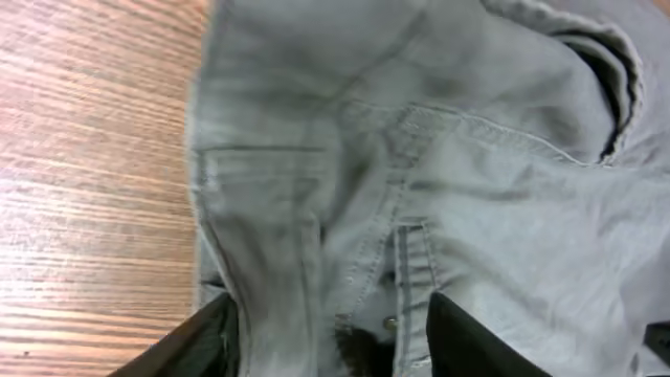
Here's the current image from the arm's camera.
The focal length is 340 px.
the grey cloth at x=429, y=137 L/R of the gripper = right
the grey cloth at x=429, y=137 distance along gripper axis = 95 mm
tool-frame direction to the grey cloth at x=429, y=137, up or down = up
